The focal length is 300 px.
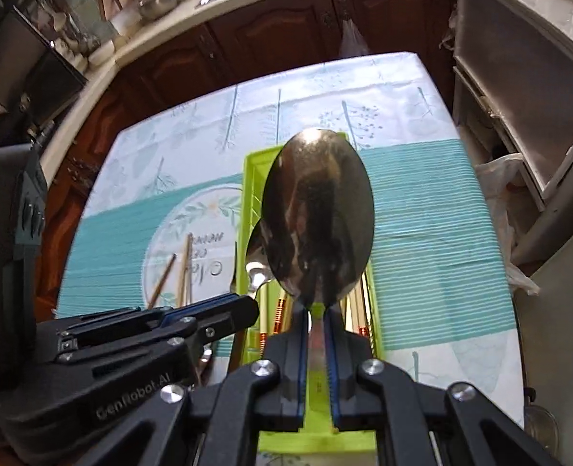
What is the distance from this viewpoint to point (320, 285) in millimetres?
104

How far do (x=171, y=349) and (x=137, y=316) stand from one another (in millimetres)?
62

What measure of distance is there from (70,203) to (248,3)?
28.01 inches

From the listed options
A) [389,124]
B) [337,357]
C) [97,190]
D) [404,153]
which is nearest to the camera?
[337,357]

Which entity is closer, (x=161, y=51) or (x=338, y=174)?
(x=338, y=174)

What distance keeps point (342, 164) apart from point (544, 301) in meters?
0.72

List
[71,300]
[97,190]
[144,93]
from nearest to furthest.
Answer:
[71,300]
[97,190]
[144,93]

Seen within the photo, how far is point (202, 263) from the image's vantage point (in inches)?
13.31

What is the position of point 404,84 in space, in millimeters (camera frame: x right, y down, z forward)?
(174, -226, 378)

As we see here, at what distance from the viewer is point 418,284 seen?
0.25 m

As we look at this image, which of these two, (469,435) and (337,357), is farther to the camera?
(337,357)

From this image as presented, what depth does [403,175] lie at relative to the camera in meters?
0.30

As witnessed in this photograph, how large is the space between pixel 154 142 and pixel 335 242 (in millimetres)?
531

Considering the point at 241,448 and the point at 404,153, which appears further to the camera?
the point at 404,153

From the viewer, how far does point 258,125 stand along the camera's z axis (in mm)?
426

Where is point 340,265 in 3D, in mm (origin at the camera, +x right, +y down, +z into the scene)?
(19, 11, 101)

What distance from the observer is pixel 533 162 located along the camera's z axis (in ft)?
1.48

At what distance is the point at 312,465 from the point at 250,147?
392 mm

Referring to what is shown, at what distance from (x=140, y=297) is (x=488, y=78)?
0.88 meters

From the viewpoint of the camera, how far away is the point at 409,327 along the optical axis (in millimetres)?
232

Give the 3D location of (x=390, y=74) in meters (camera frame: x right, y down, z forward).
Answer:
(0.161, -0.254, 0.398)

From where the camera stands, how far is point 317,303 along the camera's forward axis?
0.11 metres

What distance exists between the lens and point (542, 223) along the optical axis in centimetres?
47.0
